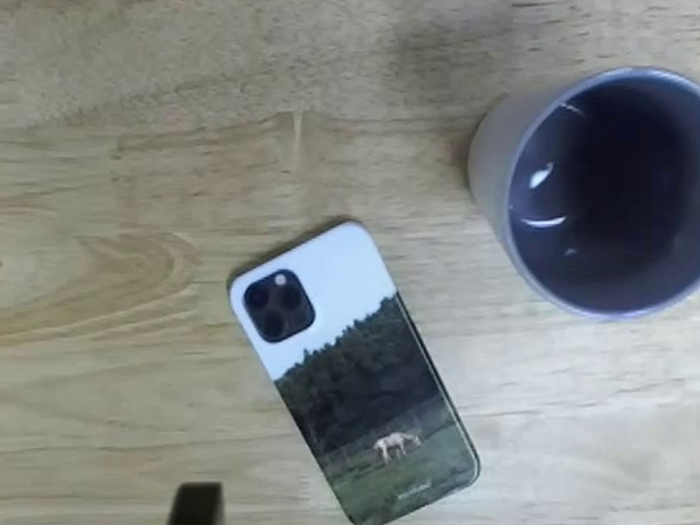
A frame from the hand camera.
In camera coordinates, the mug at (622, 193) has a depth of 42.9 cm.
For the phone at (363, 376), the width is 7.5 cm.
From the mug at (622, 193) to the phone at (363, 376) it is 14.5 cm.
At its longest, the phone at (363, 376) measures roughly 15.3 cm.
